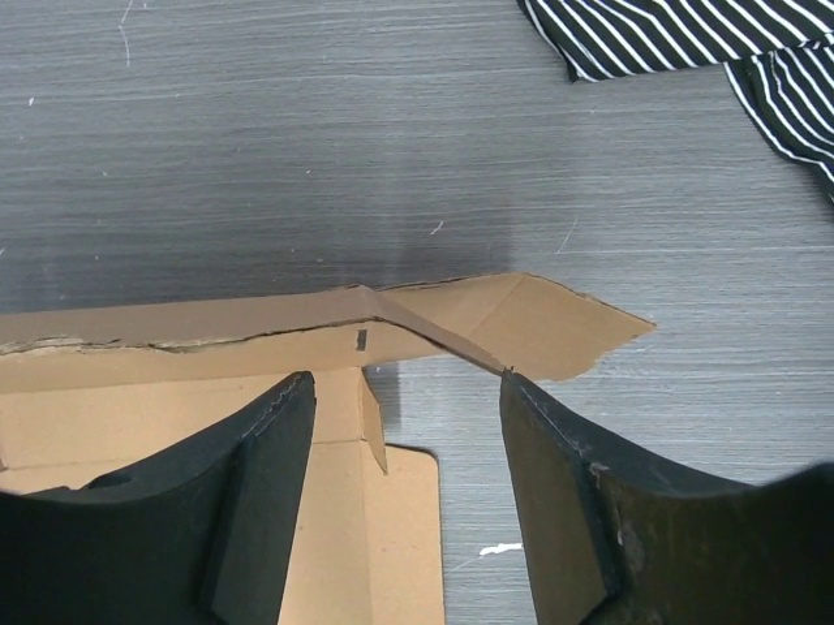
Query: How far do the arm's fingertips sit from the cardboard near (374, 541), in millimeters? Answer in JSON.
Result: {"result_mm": 289}
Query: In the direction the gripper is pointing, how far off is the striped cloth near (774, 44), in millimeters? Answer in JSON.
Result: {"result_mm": 262}
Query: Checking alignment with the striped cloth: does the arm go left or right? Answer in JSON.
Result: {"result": "right"}
